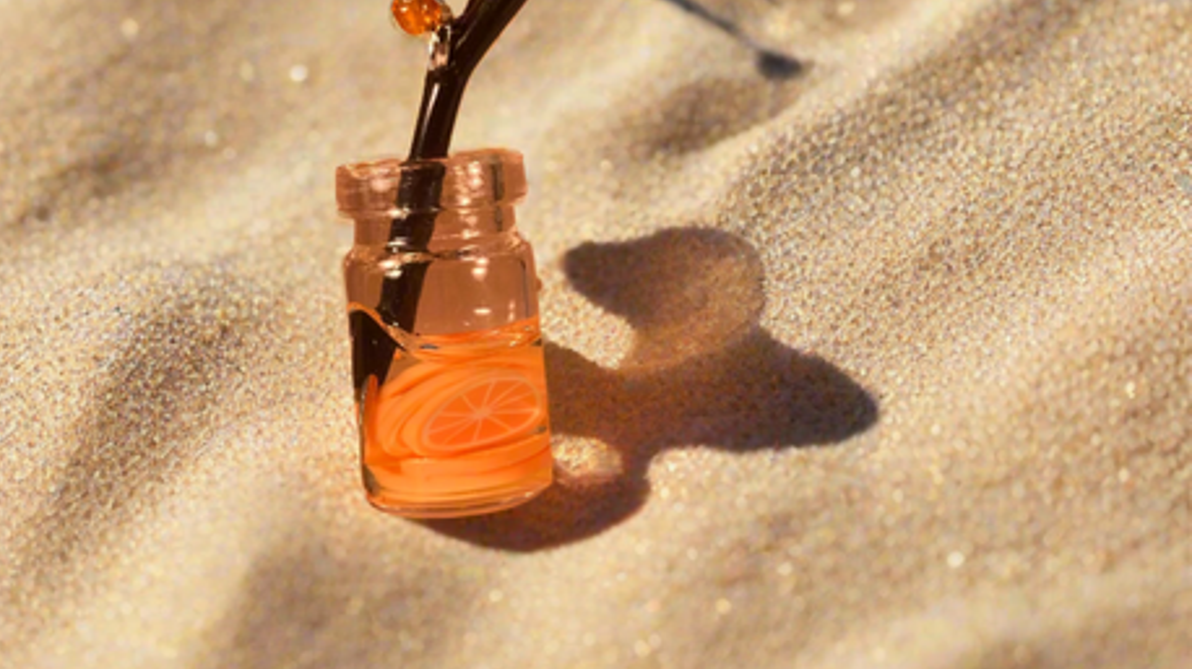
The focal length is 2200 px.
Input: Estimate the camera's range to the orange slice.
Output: 11.7 centimeters
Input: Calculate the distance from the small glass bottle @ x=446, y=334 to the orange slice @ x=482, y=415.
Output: 0.5 centimeters
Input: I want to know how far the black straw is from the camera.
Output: 12.1 centimeters
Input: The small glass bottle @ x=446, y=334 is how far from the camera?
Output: 12.0 centimeters
